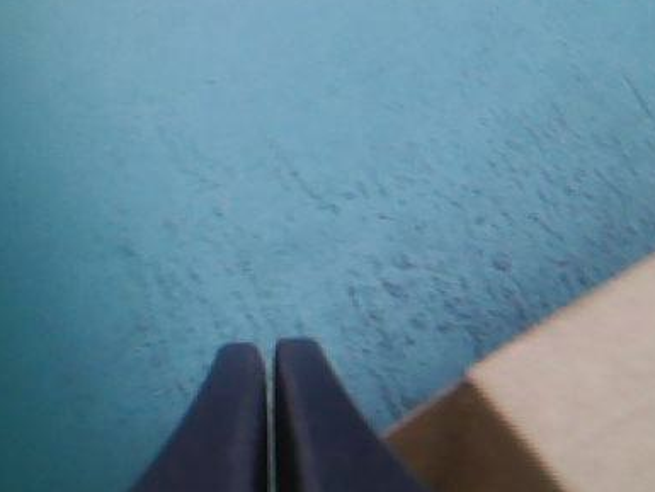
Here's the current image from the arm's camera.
> How much depth separates the surface at (230, 417) from the surface at (553, 252) (metres)?
Approximately 0.36m
> Camera-to-surface at (267, 319) range (metres)?
Approximately 0.43m
> I'd like the distance from the camera to the surface at (429, 237). Use metres.
Approximately 0.45m
> How far back from the lens is the surface at (318, 220) (metres)?
Approximately 0.45m
